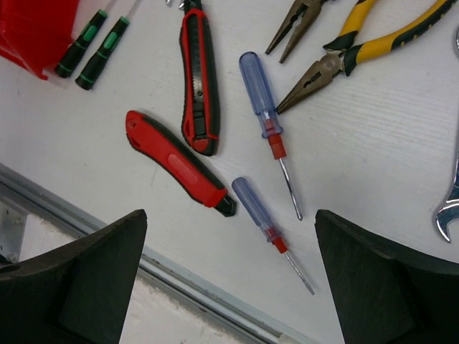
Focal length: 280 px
The small blue screwdriver at pixel (262, 215) on the left side of the tool? Write 1 for yes and 0 for no.
0

What's the left-right separation from the fingertips to the longer blue screwdriver at pixel (267, 122)? Tell me briefly.
Maybe 0.034 meters to the right.

